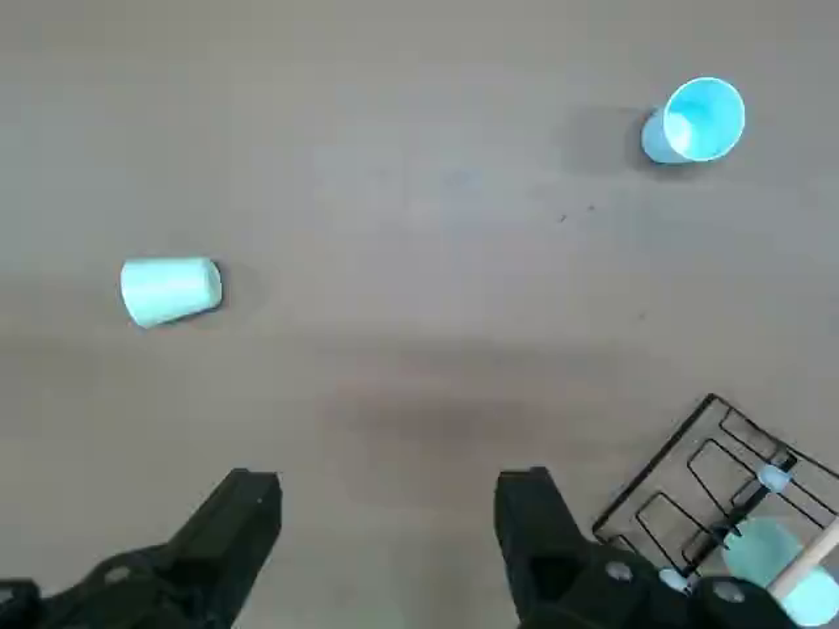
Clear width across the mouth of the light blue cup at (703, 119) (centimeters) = 6.7
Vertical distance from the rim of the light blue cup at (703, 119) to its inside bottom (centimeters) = 7.2
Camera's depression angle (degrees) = 82
